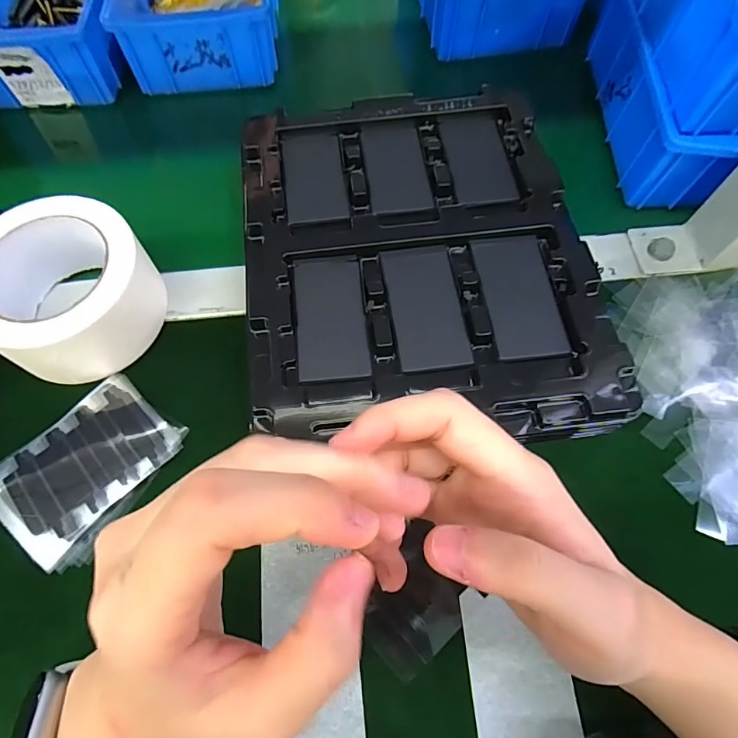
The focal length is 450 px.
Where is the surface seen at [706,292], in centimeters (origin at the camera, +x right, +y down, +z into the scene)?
(23.4, -5.1, 33.5)

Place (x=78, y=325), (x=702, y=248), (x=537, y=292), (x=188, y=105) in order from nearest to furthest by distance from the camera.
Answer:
(x=78, y=325)
(x=537, y=292)
(x=702, y=248)
(x=188, y=105)

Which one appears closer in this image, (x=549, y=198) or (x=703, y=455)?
(x=703, y=455)

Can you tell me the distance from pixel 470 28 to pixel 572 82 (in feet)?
0.351

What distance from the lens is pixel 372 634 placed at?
0.759 feet

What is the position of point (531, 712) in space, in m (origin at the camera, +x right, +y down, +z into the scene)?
(0.081, 0.174, 0.219)

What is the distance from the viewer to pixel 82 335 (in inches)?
10.35

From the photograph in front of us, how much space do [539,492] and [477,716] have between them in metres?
0.158

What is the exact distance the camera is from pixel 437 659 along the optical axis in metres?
0.228

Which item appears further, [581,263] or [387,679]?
[581,263]

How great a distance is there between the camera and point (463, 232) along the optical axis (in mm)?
315

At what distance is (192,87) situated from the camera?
430mm

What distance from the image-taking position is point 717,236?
1.079ft

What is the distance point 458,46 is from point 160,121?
0.293 metres

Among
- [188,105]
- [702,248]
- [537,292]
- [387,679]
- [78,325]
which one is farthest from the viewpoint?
[188,105]

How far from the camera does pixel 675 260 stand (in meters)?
0.346

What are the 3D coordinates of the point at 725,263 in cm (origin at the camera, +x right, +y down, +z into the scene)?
(24.5, -7.1, 33.5)

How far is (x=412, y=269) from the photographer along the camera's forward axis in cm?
30.4

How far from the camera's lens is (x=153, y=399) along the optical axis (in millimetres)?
293

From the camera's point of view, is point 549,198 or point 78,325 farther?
point 549,198

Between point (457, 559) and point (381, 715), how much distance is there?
0.154 meters

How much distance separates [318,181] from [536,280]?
0.188 metres

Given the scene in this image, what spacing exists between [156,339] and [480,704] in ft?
0.982
